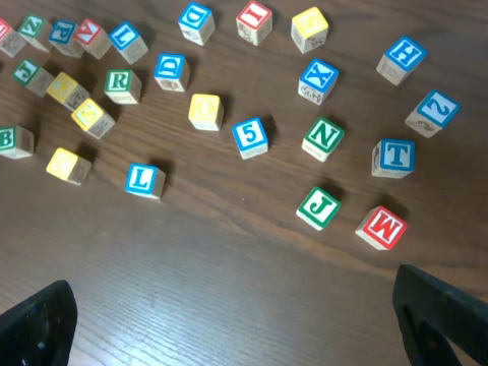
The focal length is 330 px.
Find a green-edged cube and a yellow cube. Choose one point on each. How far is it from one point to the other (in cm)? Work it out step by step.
Green-edged cube: at (319, 207), depth: about 31.4 cm
Yellow cube: at (205, 108), depth: about 35.3 cm
Difference in the image plane: about 15.1 cm
Depth difference = 35.3 - 31.4 = 3.9 cm
Distance = sqrt(difference in the image plane^2 + depth difference^2) = sqrt(15.1^2 + 3.9^2) = 15.6 cm
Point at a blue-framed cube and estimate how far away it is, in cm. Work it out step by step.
Position in the image: (319, 76)
Edge pixels: (303, 73), (332, 89)
Apparent size = sqrt((332 - 303)^2 + (89 - 73)^2) = 33 px
Physical size: about 3.4 cm
Depth = focal length * physical size / apparent size = 330 * 3.4 / 33 = 34.0 cm
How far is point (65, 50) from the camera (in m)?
0.418
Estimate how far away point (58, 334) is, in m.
0.087
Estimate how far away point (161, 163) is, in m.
0.380
